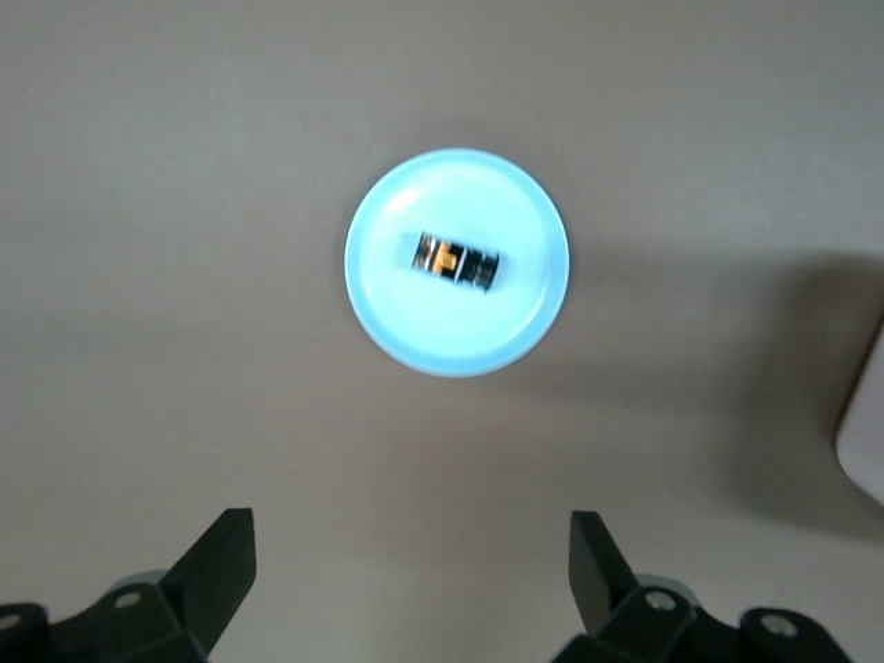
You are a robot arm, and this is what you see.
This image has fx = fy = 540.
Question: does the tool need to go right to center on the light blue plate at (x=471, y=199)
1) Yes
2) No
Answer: 1

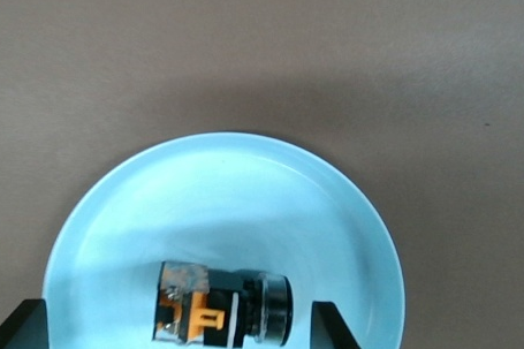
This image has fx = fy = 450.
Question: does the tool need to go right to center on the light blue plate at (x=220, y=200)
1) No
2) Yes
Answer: 2

